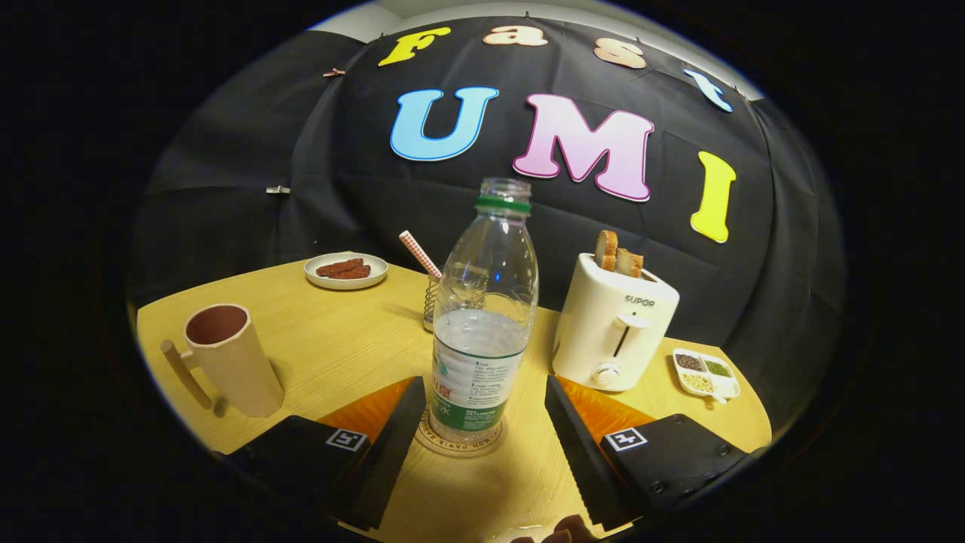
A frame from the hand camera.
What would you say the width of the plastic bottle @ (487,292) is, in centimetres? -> Best guess: 5.4 cm.
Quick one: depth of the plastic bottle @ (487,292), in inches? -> Depth: 4.8 in.
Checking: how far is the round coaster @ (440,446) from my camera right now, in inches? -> 6.1 in or so.
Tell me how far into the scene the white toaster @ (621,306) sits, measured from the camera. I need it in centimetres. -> About 23.4 cm from the camera.
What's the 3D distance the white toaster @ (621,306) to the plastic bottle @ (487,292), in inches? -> They're about 7.1 in apart.
